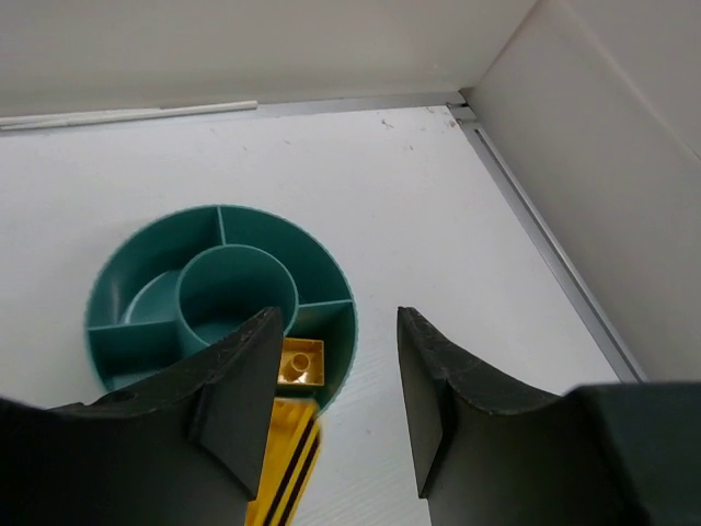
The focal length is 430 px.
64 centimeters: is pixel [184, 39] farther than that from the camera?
nope
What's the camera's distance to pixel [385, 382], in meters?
0.356 meters
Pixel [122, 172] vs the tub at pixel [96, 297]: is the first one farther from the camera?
yep
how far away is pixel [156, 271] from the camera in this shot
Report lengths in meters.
0.294 meters
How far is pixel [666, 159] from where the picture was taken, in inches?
17.3 inches
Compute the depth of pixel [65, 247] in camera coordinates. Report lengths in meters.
0.319 meters
